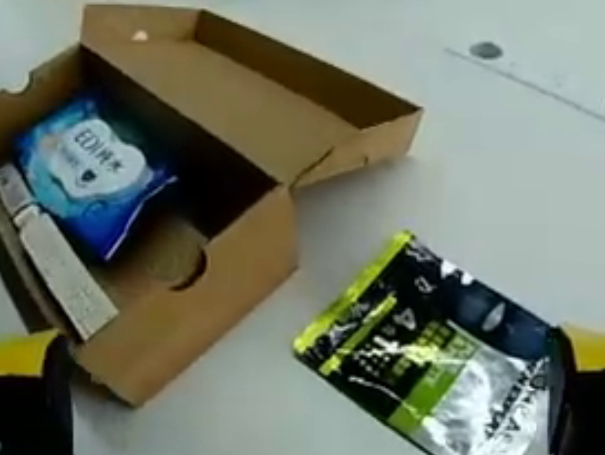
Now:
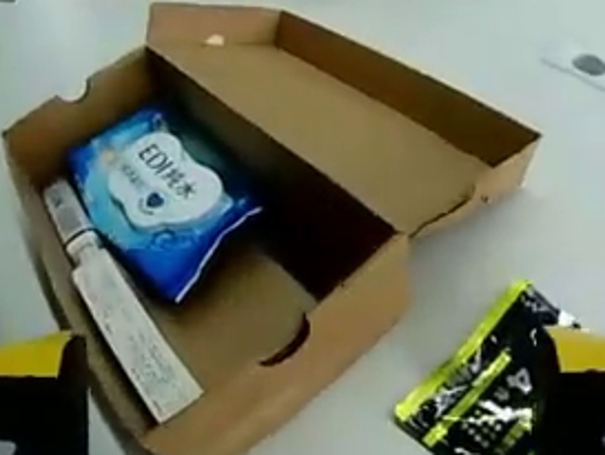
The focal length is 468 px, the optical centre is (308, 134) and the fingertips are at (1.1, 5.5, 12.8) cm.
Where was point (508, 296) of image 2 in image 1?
[393, 246]
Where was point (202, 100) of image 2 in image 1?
[129, 89]
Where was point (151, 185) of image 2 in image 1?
[86, 163]
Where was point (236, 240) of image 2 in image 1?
[156, 205]
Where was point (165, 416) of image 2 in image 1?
[89, 334]
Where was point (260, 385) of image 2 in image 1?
[170, 311]
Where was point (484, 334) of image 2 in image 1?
[371, 278]
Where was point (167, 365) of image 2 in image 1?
[96, 300]
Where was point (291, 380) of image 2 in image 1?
[197, 309]
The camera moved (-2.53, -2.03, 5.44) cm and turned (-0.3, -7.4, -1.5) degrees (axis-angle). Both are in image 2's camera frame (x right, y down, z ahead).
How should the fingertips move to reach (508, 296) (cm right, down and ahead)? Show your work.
In image 1: (393, 246)
Lens distortion: too large to triangulate
Estimated depth ≈ 26.0 cm
Right of the camera ≈ 12.5 cm
Down from the camera ≈ 10.1 cm
Offset = (right, down, depth) - fingertips = (12.5, 10.1, 26.0) - (1.1, 5.5, 12.8) = (11.4, 4.6, 13.2) cm
Between the fingers? no
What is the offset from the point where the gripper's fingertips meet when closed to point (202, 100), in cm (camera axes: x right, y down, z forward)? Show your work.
In image 1: (129, 89)
Lens distortion: too large to triangulate
Estimated depth ≈ 34.2 cm
Right of the camera ≈ -7.9 cm
Down from the camera ≈ -2.5 cm
Offset = (right, down, depth) - fingertips = (-7.9, -2.5, 34.2) - (1.1, 5.5, 12.8) = (-9.0, -8.0, 21.4) cm
Between the fingers? no
